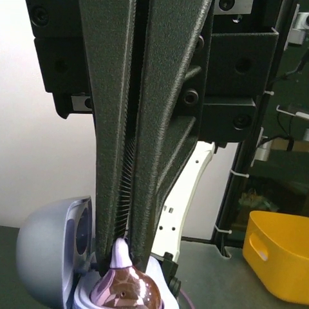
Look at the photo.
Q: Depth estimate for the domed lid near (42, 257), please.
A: 0.067 m
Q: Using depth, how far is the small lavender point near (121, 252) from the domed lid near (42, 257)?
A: 0.020 m
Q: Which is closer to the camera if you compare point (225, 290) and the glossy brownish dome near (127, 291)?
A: the glossy brownish dome near (127, 291)
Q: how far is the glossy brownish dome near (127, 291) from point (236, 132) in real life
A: 0.091 m
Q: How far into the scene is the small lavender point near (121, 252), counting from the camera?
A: 0.074 m
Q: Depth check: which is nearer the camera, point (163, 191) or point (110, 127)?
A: point (110, 127)
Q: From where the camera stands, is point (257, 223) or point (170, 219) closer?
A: point (170, 219)
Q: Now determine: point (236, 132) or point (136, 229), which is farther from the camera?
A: point (236, 132)
